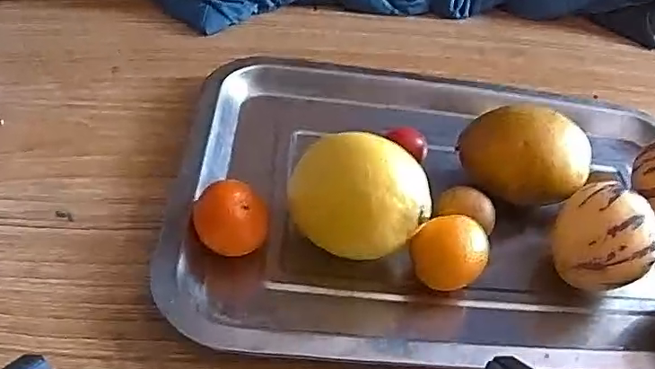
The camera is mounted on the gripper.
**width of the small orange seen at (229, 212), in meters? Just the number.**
0.035

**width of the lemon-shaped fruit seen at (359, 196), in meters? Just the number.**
0.058

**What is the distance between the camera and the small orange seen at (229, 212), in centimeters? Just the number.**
28.6

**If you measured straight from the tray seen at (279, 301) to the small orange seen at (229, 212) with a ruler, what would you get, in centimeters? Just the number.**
4.4

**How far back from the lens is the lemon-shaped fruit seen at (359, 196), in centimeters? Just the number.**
27.4

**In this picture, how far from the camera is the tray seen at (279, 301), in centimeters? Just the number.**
28.7

